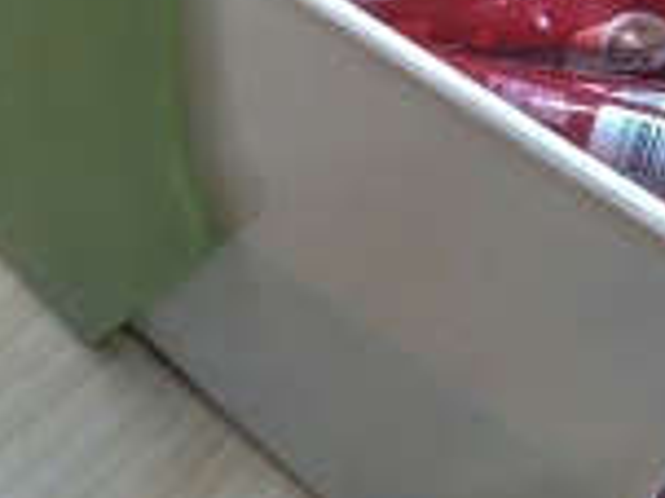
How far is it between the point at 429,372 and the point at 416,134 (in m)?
0.038

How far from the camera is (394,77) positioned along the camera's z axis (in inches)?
3.67

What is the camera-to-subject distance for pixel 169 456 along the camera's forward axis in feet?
0.624

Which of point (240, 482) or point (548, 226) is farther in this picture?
point (240, 482)

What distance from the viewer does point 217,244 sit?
148 millimetres

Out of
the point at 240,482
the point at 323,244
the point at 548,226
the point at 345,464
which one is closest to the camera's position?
the point at 548,226

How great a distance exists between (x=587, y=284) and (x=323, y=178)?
3.2 cm

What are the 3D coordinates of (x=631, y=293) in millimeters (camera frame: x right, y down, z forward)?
(27, 4, 92)

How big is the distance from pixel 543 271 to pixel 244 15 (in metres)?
0.044

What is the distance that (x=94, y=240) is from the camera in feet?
0.540

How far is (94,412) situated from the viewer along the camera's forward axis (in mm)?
193

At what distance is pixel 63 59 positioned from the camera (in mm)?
135

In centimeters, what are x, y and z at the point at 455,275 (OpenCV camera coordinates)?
(1.3, 0.3, 10.6)

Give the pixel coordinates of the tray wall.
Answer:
[420,310]

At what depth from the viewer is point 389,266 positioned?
11.3 centimetres

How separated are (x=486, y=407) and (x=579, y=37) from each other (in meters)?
0.068

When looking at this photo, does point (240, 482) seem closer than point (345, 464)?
No

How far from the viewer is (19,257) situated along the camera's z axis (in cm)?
19.7
